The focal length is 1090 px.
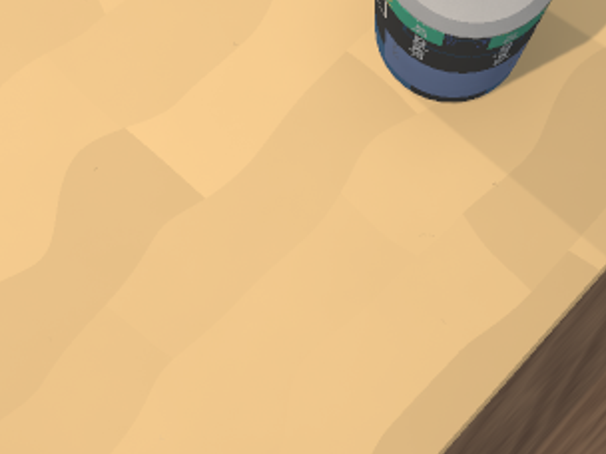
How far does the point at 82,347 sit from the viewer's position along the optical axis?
0.489m

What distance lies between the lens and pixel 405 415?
1.566ft

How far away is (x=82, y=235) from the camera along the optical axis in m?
0.493

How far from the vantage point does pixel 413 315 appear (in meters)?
0.481

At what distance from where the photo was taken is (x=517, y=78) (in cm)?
48.6

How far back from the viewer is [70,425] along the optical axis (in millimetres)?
486

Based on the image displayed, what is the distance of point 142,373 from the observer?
486mm

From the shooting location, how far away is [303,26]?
1.621 feet
